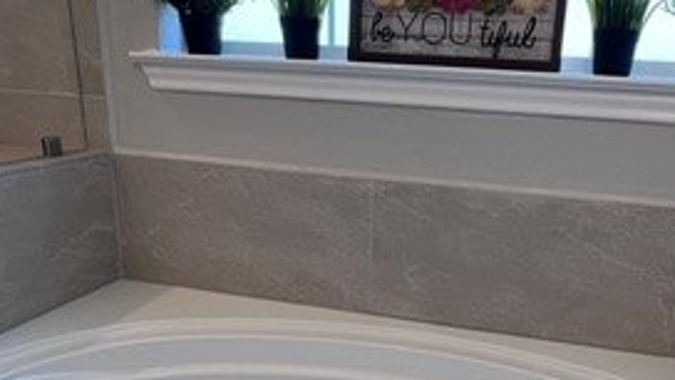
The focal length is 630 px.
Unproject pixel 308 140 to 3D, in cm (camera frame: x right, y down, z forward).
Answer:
(-5, -9, 134)

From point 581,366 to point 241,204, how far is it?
784 millimetres

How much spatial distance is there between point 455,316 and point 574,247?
0.29 metres

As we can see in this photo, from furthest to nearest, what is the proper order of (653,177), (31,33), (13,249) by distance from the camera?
(31,33), (13,249), (653,177)

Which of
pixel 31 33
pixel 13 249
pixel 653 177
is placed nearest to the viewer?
pixel 653 177

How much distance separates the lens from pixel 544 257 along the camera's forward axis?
1.17 meters

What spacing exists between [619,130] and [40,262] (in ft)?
3.76

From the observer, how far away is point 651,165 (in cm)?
109

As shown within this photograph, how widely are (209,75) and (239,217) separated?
0.97 ft

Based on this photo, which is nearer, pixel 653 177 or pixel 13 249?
pixel 653 177

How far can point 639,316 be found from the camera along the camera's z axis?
112 centimetres

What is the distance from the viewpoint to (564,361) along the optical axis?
111cm

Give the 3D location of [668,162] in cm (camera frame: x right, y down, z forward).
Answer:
(60, -5, 107)

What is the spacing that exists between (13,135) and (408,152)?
2.99ft

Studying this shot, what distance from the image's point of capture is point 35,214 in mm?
1336

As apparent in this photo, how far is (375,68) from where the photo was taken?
1239 millimetres

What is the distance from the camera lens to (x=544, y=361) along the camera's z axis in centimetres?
112

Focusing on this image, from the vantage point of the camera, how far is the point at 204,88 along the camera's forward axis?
1.40 metres

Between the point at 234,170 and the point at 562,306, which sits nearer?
the point at 562,306

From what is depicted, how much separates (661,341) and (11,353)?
3.92 ft

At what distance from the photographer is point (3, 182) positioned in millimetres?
1262

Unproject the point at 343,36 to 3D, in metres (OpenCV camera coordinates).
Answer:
(0.03, -0.32, 1.42)

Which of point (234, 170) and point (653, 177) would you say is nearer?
point (653, 177)
